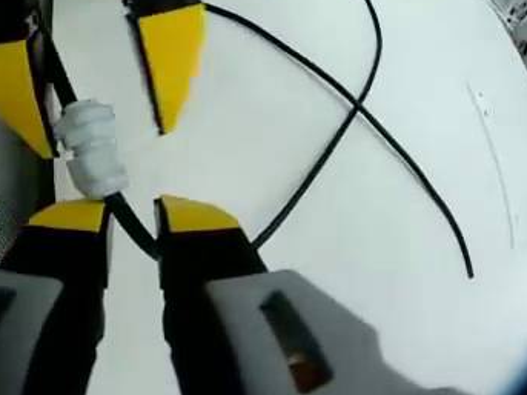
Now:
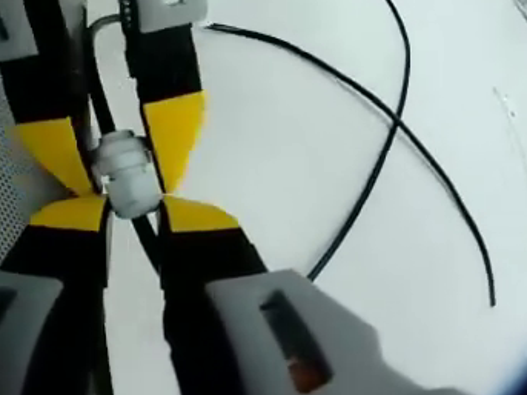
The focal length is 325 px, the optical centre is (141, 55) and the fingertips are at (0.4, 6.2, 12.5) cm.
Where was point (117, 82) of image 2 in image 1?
[77, 54]
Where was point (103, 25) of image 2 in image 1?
out of view
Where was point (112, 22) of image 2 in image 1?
out of view
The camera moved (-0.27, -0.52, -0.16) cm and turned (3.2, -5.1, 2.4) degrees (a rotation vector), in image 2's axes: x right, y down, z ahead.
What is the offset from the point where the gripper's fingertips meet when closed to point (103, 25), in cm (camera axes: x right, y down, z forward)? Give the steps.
In image 1: out of view, so can't triangulate
Depth: about 28.6 cm
Right of the camera = (x - centre x) * depth / focal length = (103 - 141) * 28.6 / 325 = -3.3 cm
Down from the camera = (y - centre y) * depth / focal length = (25 - 55) * 28.6 / 325 = -2.6 cm
From the fingertips = (right, down, depth) - fingertips = (-3.3, -2.6, 28.6) - (0.4, 6.2, 12.5) = (-3.7, -8.8, 16.1) cm
Between the fingers? no
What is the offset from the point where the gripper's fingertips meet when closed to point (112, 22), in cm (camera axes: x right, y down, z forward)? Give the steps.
In image 1: out of view, so can't triangulate
Depth: about 29.4 cm
Right of the camera = (x - centre x) * depth / focal length = (112 - 141) * 29.4 / 325 = -2.6 cm
Down from the camera = (y - centre y) * depth / focal length = (22 - 55) * 29.4 / 325 = -3.0 cm
From the fingertips = (right, down, depth) - fingertips = (-2.6, -3.0, 29.4) - (0.4, 6.2, 12.5) = (-3.0, -9.2, 16.9) cm
Between the fingers? no
